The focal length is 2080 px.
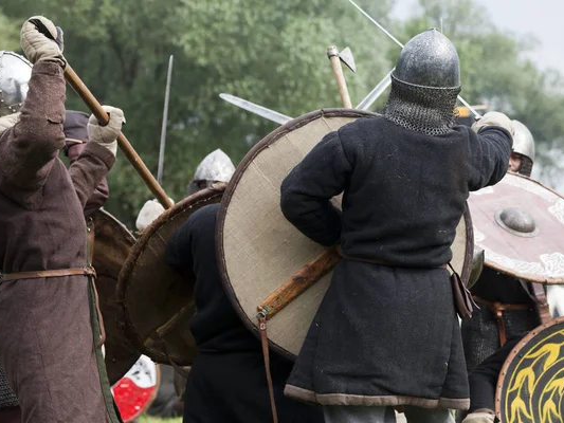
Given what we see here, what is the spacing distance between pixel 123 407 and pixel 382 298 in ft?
24.4

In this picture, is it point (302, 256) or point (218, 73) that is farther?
point (218, 73)

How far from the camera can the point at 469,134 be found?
7.26 metres

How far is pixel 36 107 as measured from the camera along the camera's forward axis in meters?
7.08

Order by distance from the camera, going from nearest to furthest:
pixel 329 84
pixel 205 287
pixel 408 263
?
pixel 408 263 < pixel 205 287 < pixel 329 84

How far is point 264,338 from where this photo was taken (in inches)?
296

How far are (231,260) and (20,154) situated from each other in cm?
94

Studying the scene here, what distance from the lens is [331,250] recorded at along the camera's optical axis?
7.56 meters

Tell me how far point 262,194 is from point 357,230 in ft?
2.11

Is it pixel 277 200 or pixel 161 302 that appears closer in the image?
pixel 277 200

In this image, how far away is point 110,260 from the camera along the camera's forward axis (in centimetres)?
984

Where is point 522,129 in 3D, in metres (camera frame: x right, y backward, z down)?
(1.41, -12.15, -0.48)

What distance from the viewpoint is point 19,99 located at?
801 cm

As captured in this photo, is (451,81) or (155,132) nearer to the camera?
(451,81)

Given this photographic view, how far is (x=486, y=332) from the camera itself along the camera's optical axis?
11.0 m

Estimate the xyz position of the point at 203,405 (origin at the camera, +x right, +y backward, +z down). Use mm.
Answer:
(-320, -8491, 794)

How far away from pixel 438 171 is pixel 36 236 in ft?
4.90

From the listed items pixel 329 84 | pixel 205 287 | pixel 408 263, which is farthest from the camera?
pixel 329 84

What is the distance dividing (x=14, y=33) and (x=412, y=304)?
2832cm

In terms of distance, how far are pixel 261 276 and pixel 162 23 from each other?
31690 mm

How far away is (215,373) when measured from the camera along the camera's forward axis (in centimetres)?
839

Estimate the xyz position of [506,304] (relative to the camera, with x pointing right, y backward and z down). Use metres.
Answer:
(1.17, -10.87, 0.48)

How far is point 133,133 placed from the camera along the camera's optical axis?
127ft
